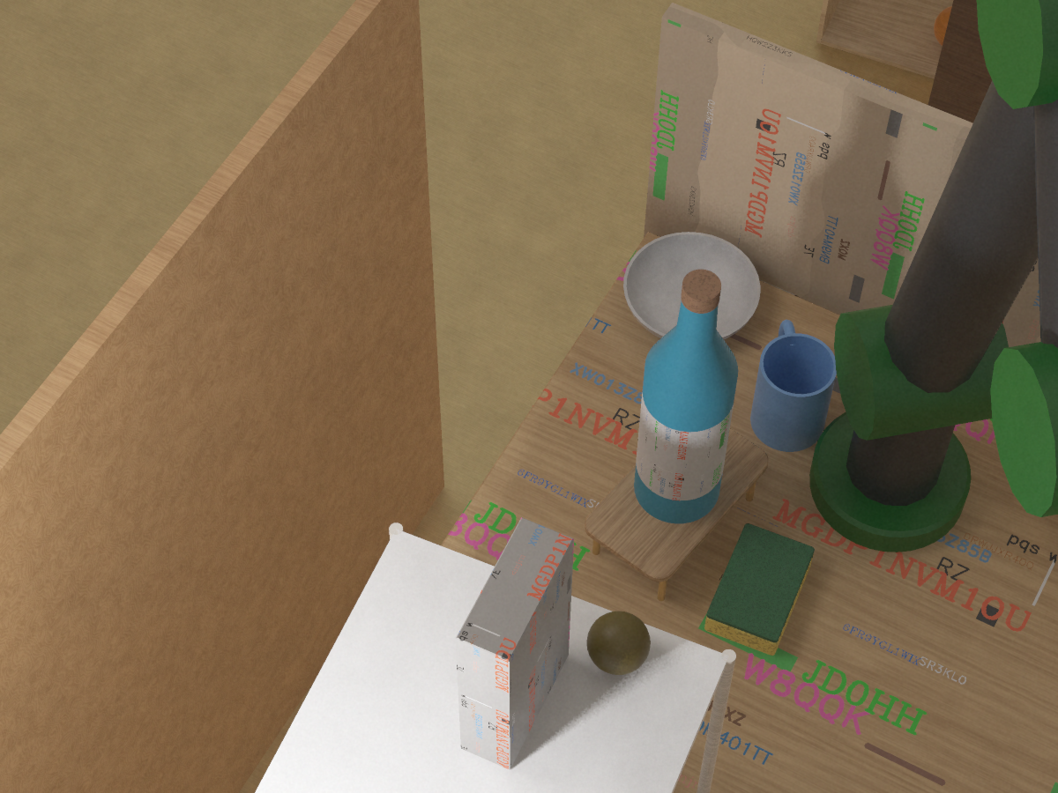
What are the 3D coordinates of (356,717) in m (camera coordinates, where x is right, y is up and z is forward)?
(-0.122, -0.228, 1.512)

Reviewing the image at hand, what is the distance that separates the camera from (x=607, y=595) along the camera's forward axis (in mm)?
1896

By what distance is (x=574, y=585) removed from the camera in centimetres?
190.1

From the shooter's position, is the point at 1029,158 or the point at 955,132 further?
the point at 955,132

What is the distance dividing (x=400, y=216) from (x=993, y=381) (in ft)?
3.210

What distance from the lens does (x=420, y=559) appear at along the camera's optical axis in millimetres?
1582

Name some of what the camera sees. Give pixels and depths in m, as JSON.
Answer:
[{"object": "bowl", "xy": [666, 273], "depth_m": 2.083}, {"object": "ball", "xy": [618, 642], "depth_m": 1.497}]

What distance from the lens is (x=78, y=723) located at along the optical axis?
2.036 meters

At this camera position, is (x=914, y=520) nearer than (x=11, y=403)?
Yes

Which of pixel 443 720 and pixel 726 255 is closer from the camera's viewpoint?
pixel 443 720

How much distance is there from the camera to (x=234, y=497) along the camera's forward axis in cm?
215.0

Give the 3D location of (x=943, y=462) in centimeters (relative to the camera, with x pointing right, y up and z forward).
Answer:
(37.6, -6.0, 193.3)

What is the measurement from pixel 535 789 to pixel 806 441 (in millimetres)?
596

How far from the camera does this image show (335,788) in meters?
1.482

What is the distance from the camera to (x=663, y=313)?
6.761 feet

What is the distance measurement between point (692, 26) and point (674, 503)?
0.422m

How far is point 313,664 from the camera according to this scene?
2.615m

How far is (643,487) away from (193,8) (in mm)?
1683
